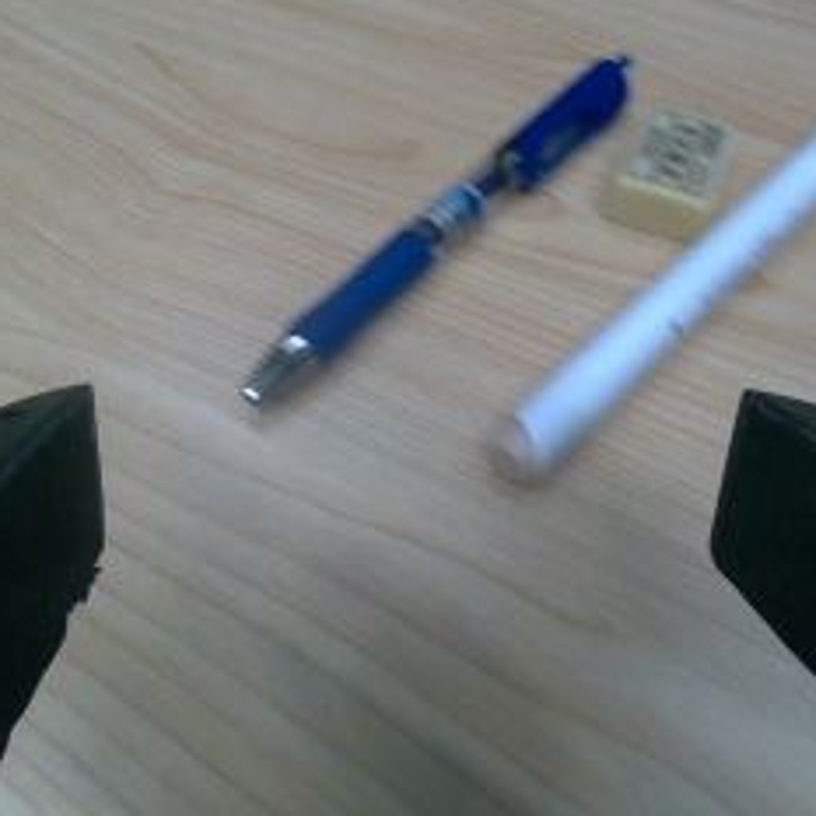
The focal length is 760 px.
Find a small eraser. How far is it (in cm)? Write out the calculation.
Pixel: (674, 159)
Endpoints: (623, 158), (724, 187)
Apparent span = √((724 - 623)² + (187 - 158)²) = 105 px
True span ≈ 2.4 cm
Depth = focal length · true span / apparent span = 760 · 2.4 / 105 = 17.4 cm
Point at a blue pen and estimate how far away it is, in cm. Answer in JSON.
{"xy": [583, 110], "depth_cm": 19.7}
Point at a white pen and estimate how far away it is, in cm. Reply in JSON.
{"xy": [576, 397], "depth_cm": 14.7}
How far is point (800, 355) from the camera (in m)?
0.164
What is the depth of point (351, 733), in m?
0.126
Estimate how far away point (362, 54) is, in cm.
22.9
